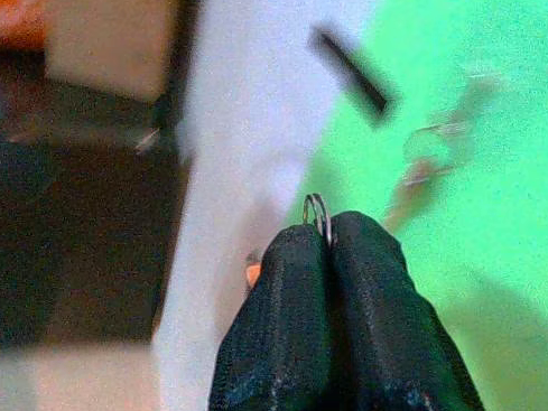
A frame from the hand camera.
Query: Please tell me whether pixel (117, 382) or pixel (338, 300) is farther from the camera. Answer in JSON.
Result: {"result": "pixel (117, 382)"}
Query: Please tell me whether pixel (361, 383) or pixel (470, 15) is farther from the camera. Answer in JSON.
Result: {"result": "pixel (470, 15)"}
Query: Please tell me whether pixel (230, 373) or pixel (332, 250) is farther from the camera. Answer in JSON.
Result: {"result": "pixel (332, 250)"}
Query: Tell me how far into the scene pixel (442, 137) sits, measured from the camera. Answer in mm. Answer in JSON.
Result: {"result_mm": 188}
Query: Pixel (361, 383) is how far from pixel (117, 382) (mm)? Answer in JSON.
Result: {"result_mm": 908}
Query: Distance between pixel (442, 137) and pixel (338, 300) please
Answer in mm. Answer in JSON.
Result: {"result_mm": 136}
